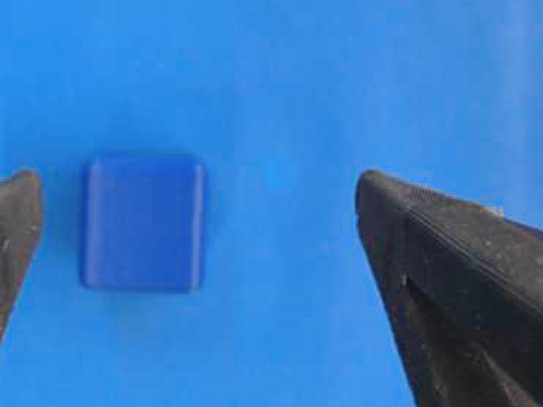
As the crow flies, the blue block @ (142, 223) to point (392, 274) is 15.0 centimetres.
As the crow flies, point (391, 394) to point (227, 349) is 6.1 centimetres.
As the crow flies, point (435, 232) to point (455, 265) is 0.9 centimetres.
